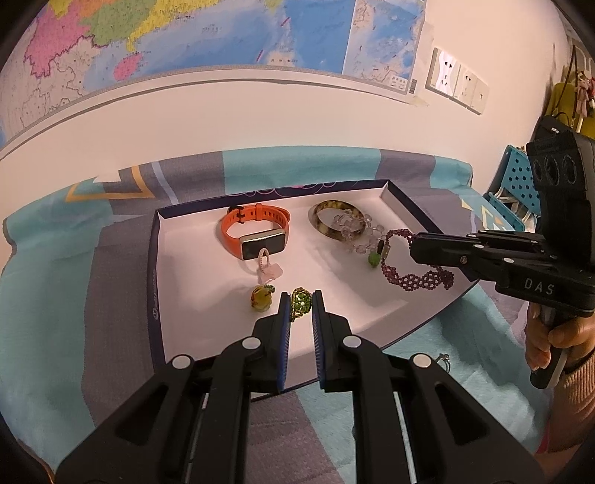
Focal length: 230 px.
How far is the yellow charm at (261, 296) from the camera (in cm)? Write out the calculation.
True span ≈ 2.2 cm
Opposite edges: (258, 311), (265, 284)
Apparent span = √((265 − 258)² + (311 − 284)²) = 28 px
Distance from the camera = focal length × true span / apparent span = 230 × 2.2 / 28 = 18.1 cm
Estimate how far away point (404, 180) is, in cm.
40.3
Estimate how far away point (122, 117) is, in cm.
18.3
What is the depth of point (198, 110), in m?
0.224
